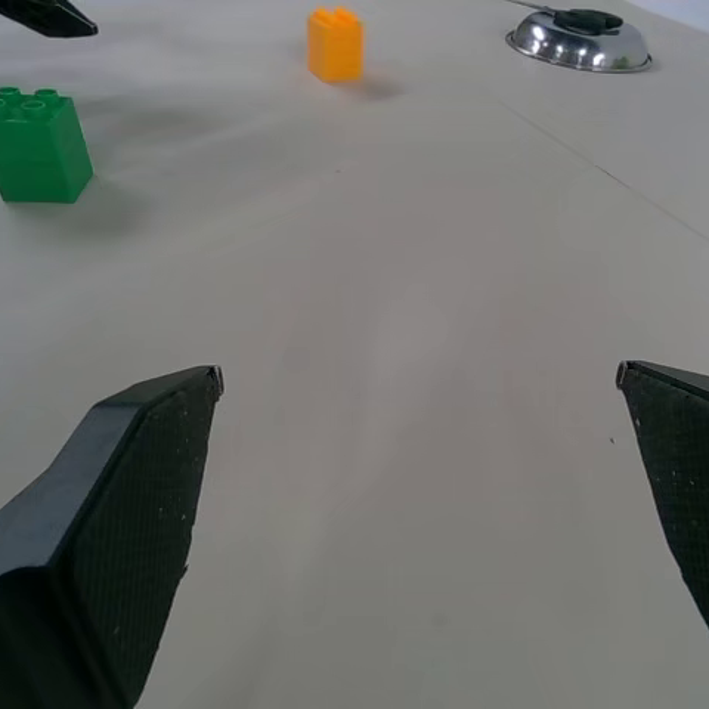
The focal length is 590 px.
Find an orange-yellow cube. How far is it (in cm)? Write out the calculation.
Location: (334, 33)
Opposite edges: (307, 45), (362, 45)
Size in the image = 362 - 307 = 55 px
Physical size ≈ 4.2 cm
Depth = focal length * physical size / size in the image = 590 * 4.2 / 55 = 45.1 cm
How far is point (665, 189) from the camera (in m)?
0.365
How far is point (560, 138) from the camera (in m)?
0.415
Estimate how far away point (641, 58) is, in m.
0.573
